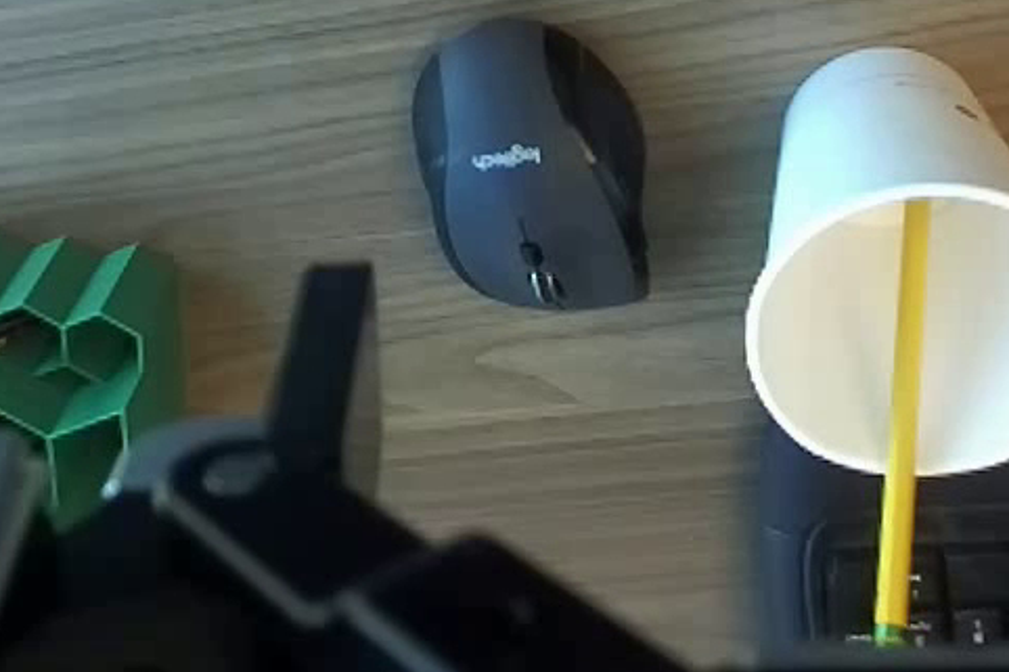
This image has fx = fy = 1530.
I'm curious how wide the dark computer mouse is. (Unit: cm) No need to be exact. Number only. 7
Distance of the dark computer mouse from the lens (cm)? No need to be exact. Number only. 45
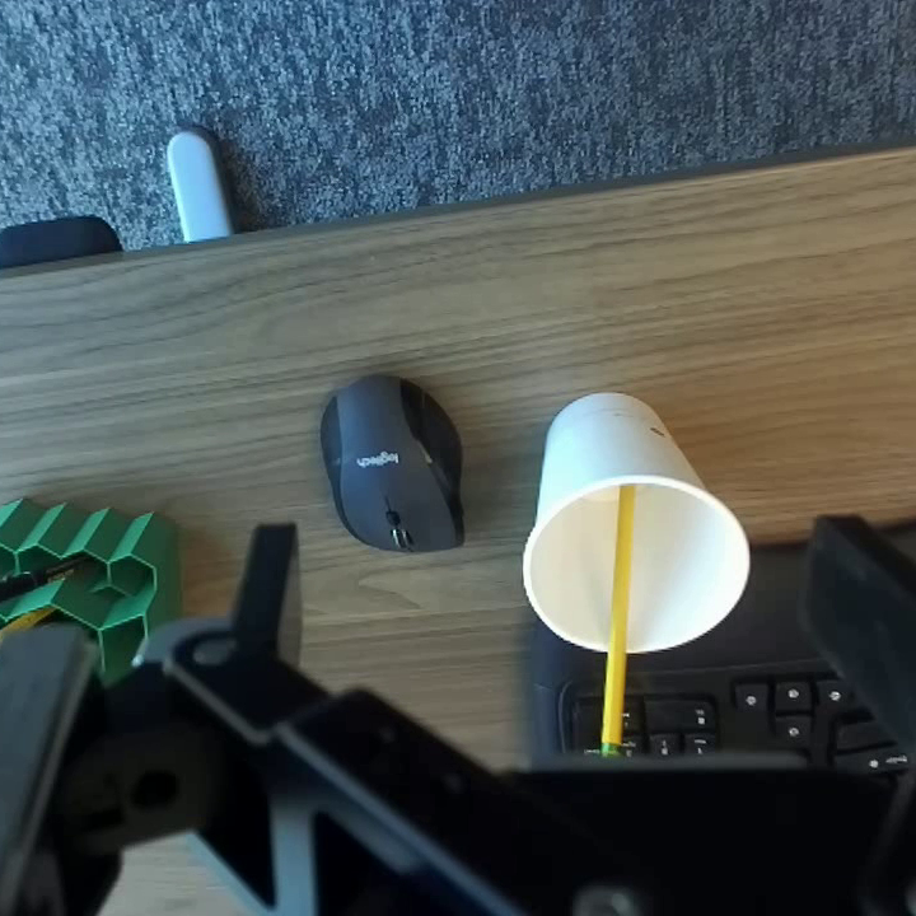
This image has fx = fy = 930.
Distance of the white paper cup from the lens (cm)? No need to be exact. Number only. 41
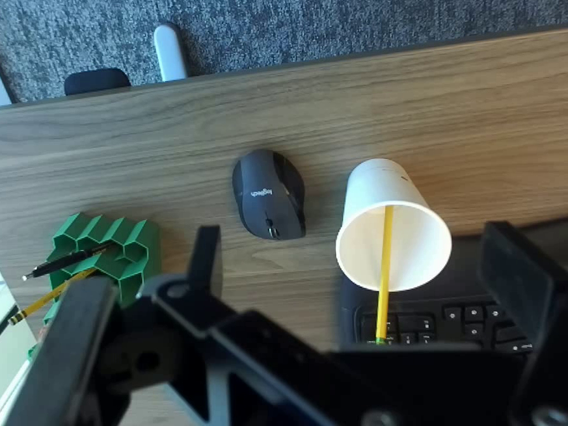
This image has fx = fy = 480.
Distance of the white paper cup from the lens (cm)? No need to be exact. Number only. 40
